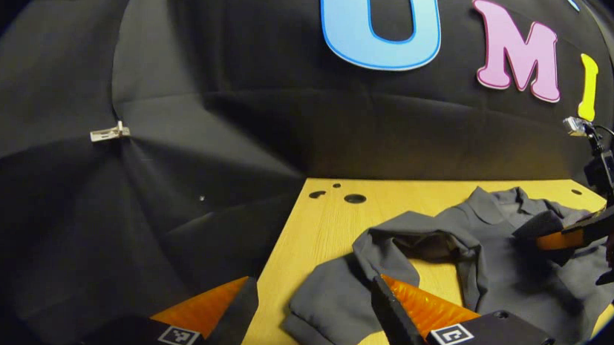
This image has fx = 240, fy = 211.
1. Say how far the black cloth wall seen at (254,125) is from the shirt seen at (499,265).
61.1 cm
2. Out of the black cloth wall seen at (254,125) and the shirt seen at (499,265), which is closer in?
the shirt
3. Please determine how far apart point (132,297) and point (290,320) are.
45.0 cm
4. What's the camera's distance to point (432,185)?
58.9 cm
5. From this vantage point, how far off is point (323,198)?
55.2 cm
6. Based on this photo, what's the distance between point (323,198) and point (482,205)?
38.7 cm
